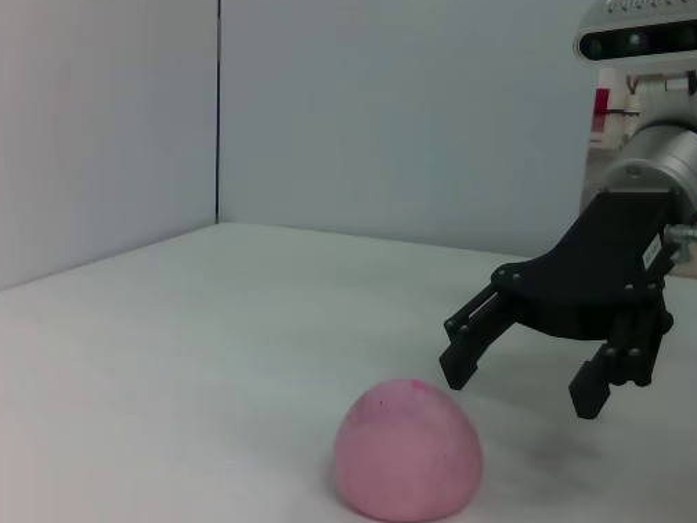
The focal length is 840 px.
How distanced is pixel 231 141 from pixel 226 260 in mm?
168

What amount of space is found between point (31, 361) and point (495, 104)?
48.0cm

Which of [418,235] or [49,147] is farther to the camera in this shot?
[418,235]

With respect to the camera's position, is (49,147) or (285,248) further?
(285,248)

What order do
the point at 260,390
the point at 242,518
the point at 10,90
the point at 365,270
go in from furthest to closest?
the point at 365,270
the point at 10,90
the point at 260,390
the point at 242,518

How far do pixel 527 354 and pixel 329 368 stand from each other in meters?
0.137

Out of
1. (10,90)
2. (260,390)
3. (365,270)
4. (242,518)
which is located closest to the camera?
(242,518)

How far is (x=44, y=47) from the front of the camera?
2.039 feet

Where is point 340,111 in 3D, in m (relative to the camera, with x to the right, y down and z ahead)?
(-0.008, -0.150, 0.841)

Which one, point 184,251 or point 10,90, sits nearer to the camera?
point 10,90

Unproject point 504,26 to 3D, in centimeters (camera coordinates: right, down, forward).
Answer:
(14.0, -21.2, 77.1)

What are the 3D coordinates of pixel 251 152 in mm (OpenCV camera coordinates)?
(-102, -114, 882)

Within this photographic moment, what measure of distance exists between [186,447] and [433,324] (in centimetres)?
25.2

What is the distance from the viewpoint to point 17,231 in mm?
625

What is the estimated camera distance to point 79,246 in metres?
0.693

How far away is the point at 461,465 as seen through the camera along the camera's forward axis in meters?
0.338

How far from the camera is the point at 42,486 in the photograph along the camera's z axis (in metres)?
0.376

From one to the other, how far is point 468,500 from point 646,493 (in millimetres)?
97

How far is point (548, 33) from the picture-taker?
0.762 metres

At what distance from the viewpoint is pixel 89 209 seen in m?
0.695

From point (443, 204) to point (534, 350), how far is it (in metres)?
0.288

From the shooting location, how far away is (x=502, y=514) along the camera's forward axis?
36.9 centimetres

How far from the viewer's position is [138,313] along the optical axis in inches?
24.15
